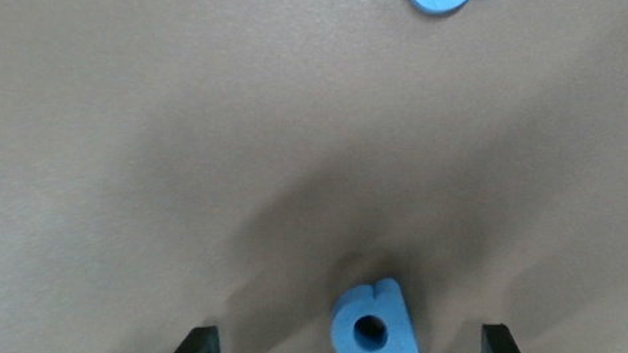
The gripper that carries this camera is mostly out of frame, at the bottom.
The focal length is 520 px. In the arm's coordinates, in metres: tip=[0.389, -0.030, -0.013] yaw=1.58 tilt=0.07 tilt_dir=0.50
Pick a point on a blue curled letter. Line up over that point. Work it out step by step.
Blue curled letter: at (372, 332)
Going straight down, the gripper lands at: (351, 338)
Error right in the image ≈ 0.006 m
Error up in the image ≈ 0.004 m
Image right, in the arm's axes = (cos(yaw), sin(yaw)) = (cos(1.58), sin(1.58)) = (-0.009, 1.000)
Image up, in the arm's axes = (-sin(yaw), cos(yaw)) = (-1.000, -0.009)
Move = error right · image right + error up · image up = 0.006 · (-0.009, 1.000) + 0.004 · (-1.000, -0.009) = (-0.004, 0.006) m
New position = tip + move = (0.389, -0.030) + (-0.004, 0.006) = (0.385, -0.024) m
Distance to move = √((-0.004)² + 0.006²) = 0.007 m
Lined up before moving (within 0.02 m)? 0.007 < 0.02, so yes
